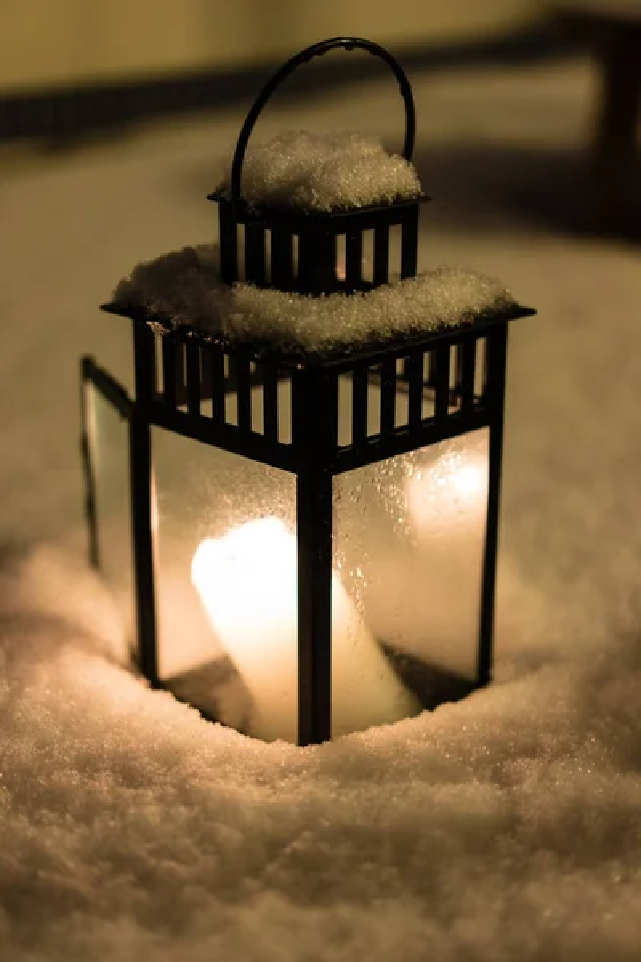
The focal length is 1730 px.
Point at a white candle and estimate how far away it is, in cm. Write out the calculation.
Pixel: (271, 634)
Edges: (205, 541), (370, 723)
Span in the image = sqrt((370 - 205)**2 + (723 - 541)**2) = 246 px
Physical span ~ 12.7 cm
Distance from the camera = focal length * physical span / span in the image = 1730 * 12.7 / 246 = 89.3 cm
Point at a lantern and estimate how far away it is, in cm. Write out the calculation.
Pixel: (303, 467)
Edges: (303, 53), (303, 741)
Span in the image = 741 - 53 = 688 px
Physical span ~ 35.5 cm
Distance from the camera = focal length * physical span / span in the image = 1730 * 35.5 / 688 = 89.3 cm
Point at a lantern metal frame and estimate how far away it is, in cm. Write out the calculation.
Pixel: (313, 417)
Edges: (298, 739), (385, 52)
Span in the image = sqrt((385 - 298)**2 + (739 - 52)**2) = 692 px
Physical span ~ 34.7 cm
Distance from the camera = focal length * physical span / span in the image = 1730 * 34.7 / 692 = 86.8 cm
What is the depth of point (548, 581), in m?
1.092
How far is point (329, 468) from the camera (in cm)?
83.0
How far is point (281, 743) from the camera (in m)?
0.879
